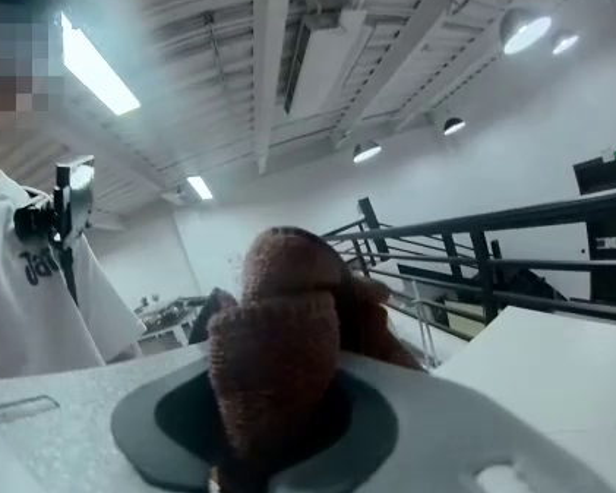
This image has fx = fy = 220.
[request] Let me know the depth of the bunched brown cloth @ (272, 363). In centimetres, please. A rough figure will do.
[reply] 7 cm
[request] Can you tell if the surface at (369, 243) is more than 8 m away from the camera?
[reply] No
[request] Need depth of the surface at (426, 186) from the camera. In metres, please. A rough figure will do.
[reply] 5.42 m
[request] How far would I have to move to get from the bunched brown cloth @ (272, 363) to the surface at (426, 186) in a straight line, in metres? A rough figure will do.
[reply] 6.36 m
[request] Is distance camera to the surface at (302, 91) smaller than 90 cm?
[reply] No
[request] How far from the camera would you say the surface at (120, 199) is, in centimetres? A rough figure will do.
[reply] 326 cm
